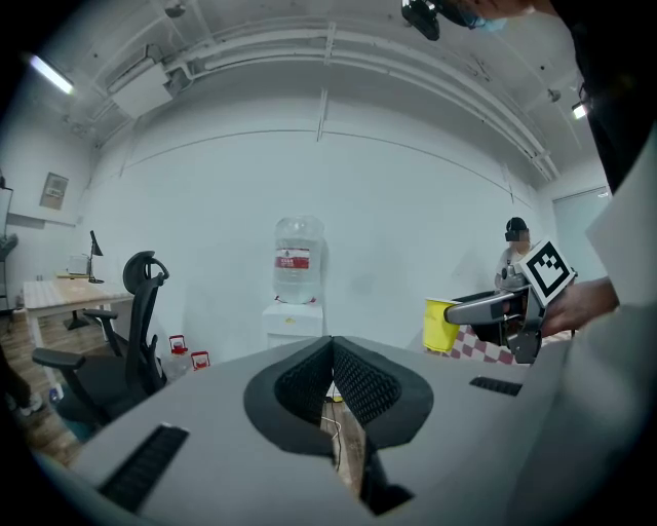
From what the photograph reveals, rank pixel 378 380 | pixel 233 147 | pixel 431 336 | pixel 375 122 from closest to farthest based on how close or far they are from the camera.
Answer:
pixel 378 380 → pixel 431 336 → pixel 233 147 → pixel 375 122

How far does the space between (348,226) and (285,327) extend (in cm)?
71.4

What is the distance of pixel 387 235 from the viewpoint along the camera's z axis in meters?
1.03

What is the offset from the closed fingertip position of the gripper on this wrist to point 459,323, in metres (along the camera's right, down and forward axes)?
(0.165, 0.027, 0.054)

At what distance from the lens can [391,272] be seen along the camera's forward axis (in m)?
1.03

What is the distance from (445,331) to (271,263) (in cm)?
94.8

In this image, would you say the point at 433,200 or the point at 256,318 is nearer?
the point at 256,318

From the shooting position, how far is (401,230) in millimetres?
1040

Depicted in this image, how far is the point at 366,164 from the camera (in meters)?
1.03

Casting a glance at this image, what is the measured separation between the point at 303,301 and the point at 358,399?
73.9cm

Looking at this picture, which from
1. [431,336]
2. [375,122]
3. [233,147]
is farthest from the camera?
[375,122]

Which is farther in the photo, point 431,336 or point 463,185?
point 463,185

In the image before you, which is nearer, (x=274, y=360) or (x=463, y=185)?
(x=274, y=360)

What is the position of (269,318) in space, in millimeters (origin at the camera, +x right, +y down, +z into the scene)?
(-281, 261, 672)

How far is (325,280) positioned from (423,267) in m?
0.73

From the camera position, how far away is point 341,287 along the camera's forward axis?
996mm

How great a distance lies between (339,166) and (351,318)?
107.1 cm

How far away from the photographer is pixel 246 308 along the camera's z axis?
0.94 m

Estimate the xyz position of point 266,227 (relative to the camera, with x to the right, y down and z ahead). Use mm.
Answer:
(-415, -232, 959)

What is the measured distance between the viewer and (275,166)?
0.97m

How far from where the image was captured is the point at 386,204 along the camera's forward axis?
103.3cm

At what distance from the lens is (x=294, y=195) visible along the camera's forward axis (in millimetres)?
978

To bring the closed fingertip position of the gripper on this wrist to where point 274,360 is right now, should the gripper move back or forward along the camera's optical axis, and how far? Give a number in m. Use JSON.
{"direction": "back", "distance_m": 0.034}

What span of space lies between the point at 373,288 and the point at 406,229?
1.601 ft

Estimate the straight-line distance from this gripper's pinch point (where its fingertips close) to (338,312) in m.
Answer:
0.93

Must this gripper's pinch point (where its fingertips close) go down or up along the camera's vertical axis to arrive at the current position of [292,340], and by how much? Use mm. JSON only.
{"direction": "down", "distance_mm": 327}

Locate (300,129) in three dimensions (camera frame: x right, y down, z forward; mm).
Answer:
(-232, -1048, 987)
